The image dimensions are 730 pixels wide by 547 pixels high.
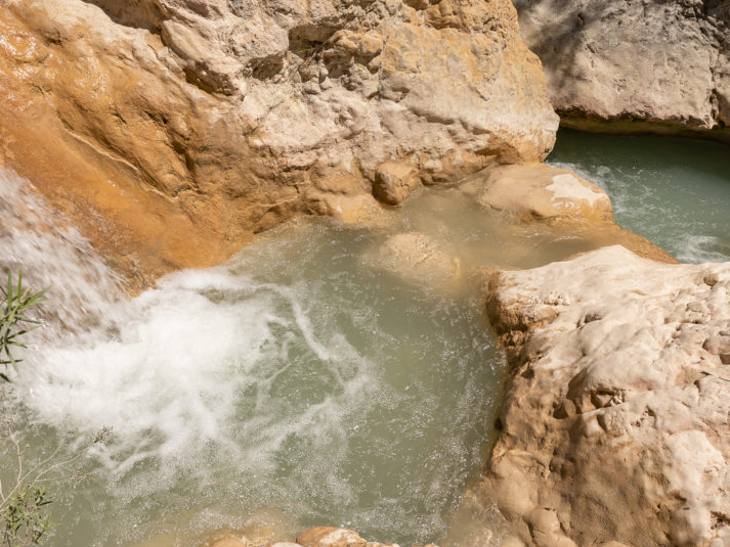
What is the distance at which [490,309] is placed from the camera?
4.07 m

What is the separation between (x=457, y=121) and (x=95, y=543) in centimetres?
354

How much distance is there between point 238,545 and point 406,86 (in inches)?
127

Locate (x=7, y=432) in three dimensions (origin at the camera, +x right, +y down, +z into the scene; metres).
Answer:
(-1.70, 0.76, 3.38)

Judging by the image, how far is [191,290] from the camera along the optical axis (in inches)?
165

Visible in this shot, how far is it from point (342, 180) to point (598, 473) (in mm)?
2577

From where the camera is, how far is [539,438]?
327 centimetres

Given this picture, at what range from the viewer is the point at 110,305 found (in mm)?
3967

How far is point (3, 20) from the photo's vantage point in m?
3.78

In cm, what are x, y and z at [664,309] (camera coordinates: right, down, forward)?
(143, 17, 348)

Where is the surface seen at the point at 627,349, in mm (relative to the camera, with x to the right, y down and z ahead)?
(1170, 337, 3252)

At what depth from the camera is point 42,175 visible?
3.85m

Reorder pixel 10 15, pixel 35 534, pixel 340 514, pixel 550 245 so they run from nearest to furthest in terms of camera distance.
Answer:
pixel 35 534
pixel 340 514
pixel 10 15
pixel 550 245

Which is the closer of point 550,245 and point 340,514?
point 340,514

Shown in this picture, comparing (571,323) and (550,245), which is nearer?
(571,323)

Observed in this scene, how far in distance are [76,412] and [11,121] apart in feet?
5.24

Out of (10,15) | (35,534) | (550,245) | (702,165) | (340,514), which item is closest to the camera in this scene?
(35,534)

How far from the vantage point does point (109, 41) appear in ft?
12.9

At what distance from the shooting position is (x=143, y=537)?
3.05 metres

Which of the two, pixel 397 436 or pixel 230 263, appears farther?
pixel 230 263

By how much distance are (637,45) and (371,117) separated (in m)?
2.79

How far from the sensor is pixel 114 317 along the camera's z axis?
3.97 m

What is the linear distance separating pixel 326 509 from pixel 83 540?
1035 millimetres
